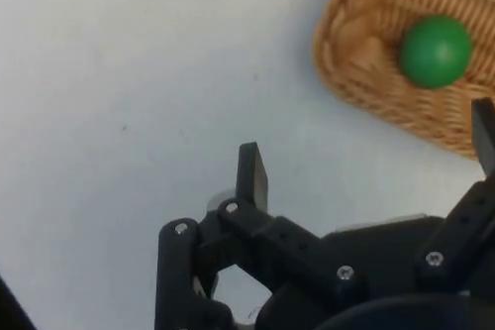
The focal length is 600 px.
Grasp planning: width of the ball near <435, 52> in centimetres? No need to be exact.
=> 4
